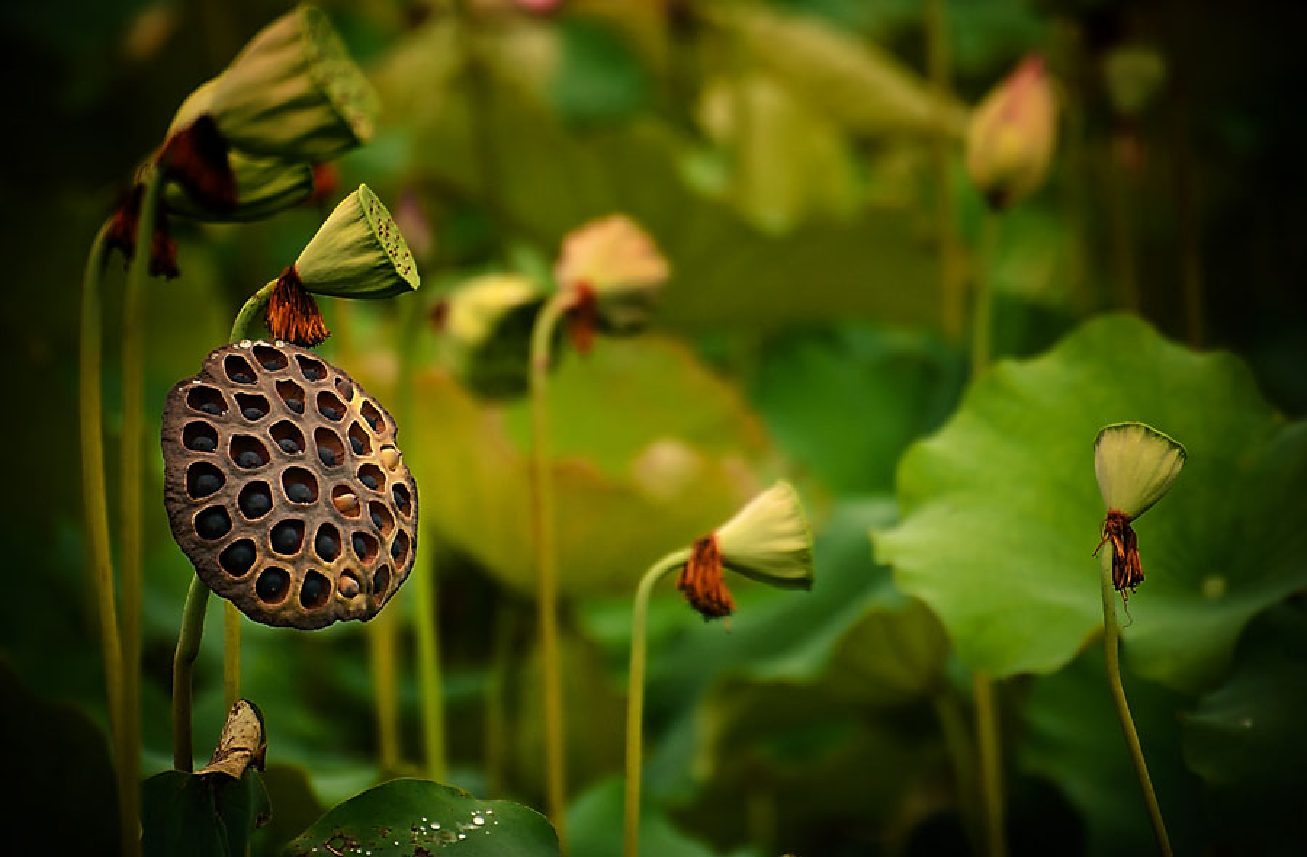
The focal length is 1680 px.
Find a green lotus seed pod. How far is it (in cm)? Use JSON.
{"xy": [357, 253], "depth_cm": 62.4}
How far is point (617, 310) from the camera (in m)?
1.004
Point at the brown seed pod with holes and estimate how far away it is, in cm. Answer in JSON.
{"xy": [288, 487], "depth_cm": 59.6}
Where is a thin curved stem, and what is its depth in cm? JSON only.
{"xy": [548, 562], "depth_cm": 96.3}
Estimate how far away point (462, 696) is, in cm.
141.5
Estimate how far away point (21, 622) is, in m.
1.147
